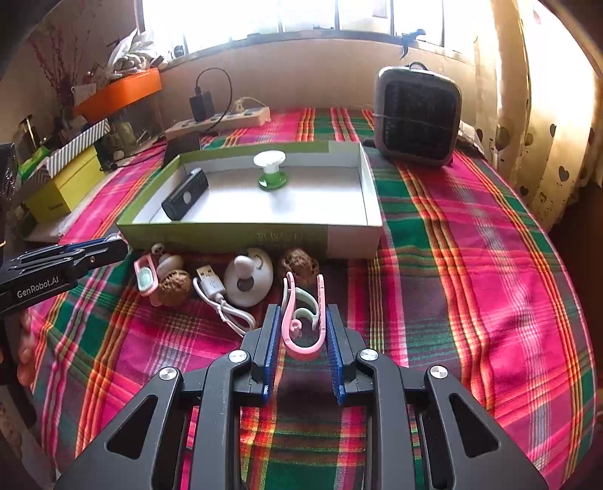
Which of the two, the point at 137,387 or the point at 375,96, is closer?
the point at 137,387

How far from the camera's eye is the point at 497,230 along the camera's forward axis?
0.186 metres

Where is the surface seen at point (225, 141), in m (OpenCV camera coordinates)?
(-0.134, -0.202, 0.369)

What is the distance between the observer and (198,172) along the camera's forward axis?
9.38 inches

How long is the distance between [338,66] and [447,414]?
2.100 ft

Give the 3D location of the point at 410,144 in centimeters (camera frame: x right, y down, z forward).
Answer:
(14.4, -14.1, 25.4)

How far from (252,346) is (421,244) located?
0.528 ft

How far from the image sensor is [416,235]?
0.615 feet

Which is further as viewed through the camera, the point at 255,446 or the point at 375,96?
the point at 375,96

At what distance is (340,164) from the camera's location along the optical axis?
265mm

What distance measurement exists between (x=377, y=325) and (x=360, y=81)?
579 millimetres

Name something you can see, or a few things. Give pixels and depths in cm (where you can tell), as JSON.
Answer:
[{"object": "pink clip", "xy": [302, 320]}, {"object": "green box", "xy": [241, 236], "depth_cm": 17.0}]

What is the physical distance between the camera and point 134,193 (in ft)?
0.946

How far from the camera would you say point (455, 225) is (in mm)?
193

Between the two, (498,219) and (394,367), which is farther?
(498,219)

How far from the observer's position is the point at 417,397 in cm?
6.2

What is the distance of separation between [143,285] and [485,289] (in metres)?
0.271

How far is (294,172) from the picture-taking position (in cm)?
26.4
